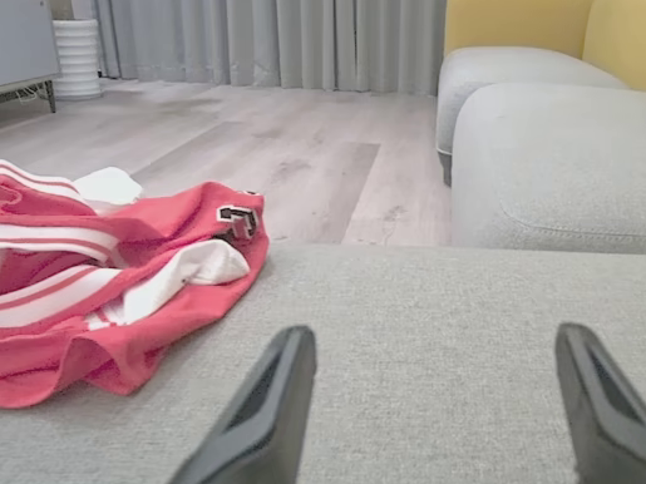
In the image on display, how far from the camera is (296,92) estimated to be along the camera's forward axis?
11.982ft

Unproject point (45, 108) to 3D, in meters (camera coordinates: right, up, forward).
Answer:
(-1.249, 0.604, 3.103)

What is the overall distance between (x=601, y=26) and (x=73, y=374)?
8.403 ft

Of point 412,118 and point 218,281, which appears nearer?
point 218,281

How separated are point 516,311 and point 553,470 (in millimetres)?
134

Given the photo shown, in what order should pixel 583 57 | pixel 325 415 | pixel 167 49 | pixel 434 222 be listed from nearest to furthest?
pixel 325 415
pixel 434 222
pixel 583 57
pixel 167 49

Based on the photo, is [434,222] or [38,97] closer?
[434,222]

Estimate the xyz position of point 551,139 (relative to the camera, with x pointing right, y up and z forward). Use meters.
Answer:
(0.347, 0.158, 0.908)

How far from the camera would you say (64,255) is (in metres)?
0.36

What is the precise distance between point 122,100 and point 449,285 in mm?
3156

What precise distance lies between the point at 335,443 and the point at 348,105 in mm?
3138

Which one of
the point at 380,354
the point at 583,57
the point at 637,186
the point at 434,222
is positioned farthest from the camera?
the point at 583,57

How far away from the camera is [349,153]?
91.30 inches

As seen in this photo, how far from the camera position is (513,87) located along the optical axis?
145.9 cm

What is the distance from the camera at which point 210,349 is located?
1.107ft

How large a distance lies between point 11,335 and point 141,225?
99 mm

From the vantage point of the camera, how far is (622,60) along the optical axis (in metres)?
2.03

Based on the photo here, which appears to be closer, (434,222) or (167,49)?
(434,222)

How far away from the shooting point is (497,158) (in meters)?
0.89

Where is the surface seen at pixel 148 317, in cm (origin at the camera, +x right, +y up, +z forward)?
(-8.6, -3.9, 32.5)

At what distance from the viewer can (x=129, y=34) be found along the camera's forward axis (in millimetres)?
3906

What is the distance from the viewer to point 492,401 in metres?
0.27
